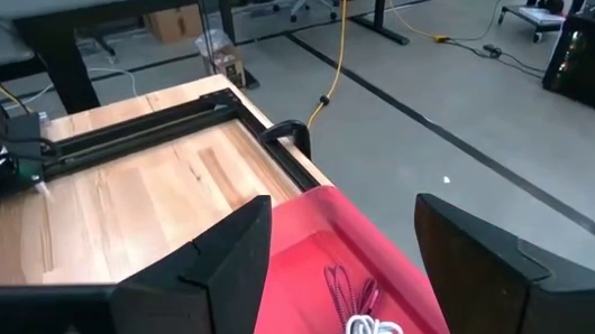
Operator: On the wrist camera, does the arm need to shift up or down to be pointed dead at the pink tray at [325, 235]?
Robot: down
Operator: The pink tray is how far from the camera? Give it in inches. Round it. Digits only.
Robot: 18
